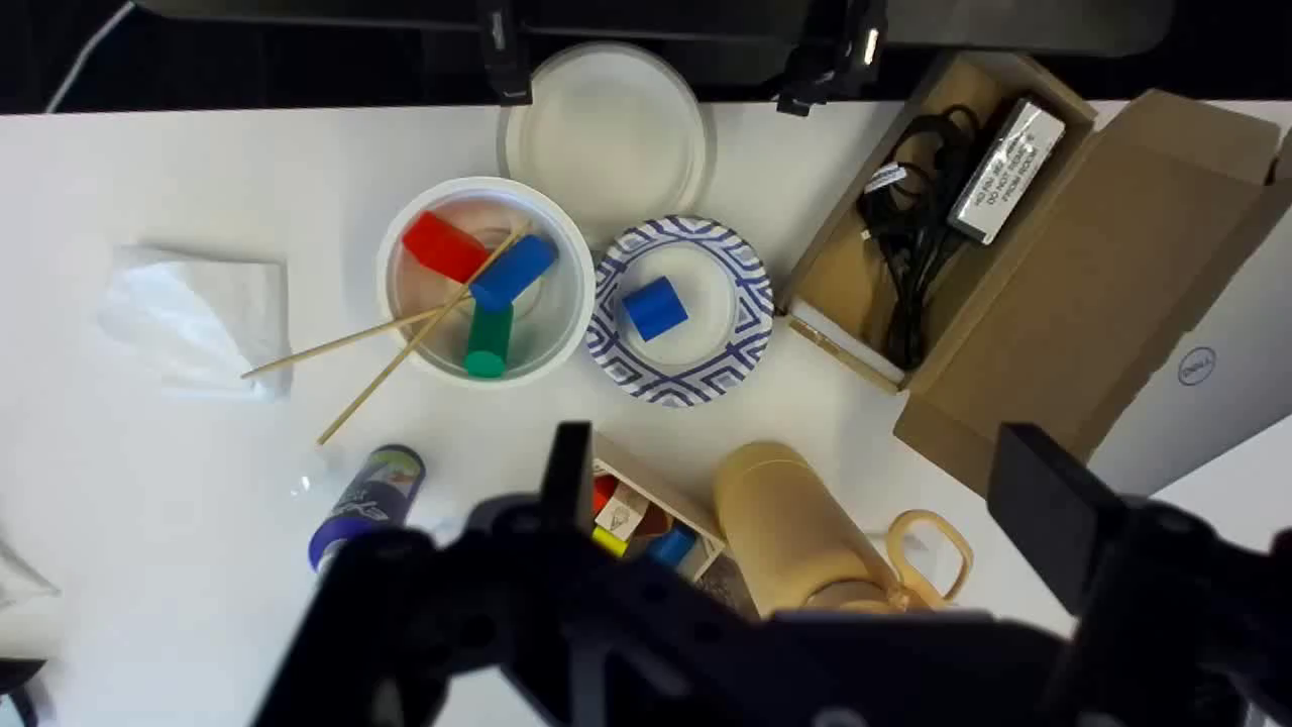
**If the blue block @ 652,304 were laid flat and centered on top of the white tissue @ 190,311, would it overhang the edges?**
No

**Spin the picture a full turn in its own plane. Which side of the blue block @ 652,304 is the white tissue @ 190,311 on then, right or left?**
Left

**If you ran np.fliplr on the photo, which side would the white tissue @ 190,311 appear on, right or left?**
Right

